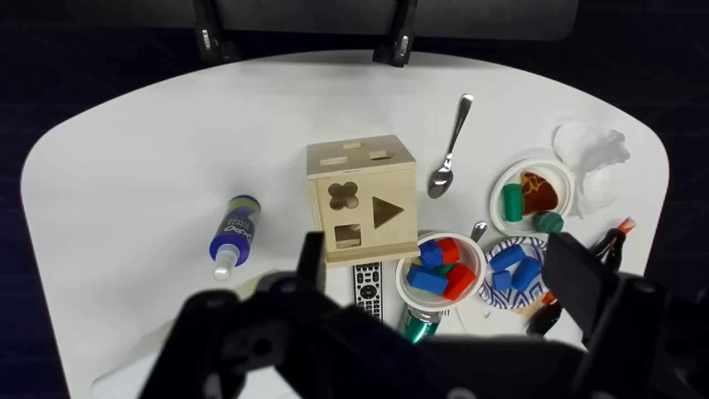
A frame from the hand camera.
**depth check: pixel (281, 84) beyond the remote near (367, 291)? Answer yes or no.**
No.

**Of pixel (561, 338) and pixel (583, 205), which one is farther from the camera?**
Pixel (561, 338).

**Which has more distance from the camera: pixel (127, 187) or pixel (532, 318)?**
Pixel (532, 318).

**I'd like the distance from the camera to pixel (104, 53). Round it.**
48 inches.

